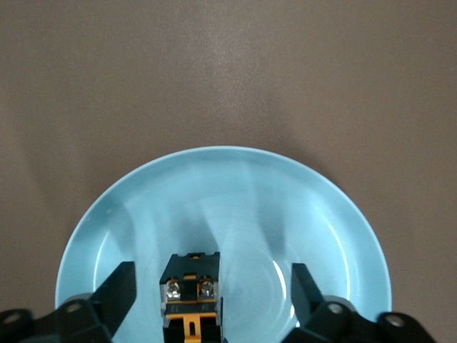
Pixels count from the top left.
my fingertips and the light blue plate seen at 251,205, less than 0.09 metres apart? yes
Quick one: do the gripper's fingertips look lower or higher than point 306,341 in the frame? higher
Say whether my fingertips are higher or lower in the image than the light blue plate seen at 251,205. lower
